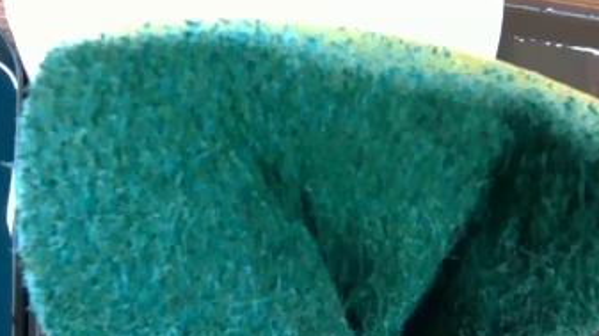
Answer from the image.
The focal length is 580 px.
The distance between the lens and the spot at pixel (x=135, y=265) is 7.3 cm.
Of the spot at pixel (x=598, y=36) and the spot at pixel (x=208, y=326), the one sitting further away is the spot at pixel (x=598, y=36).
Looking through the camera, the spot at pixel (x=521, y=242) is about 6.9 cm away.
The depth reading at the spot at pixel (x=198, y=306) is 7.2 cm.
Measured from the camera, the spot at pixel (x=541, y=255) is 6.7 cm away.
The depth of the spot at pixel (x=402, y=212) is 7.5 cm.
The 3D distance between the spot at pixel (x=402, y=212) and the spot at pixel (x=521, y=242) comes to 1.6 cm.
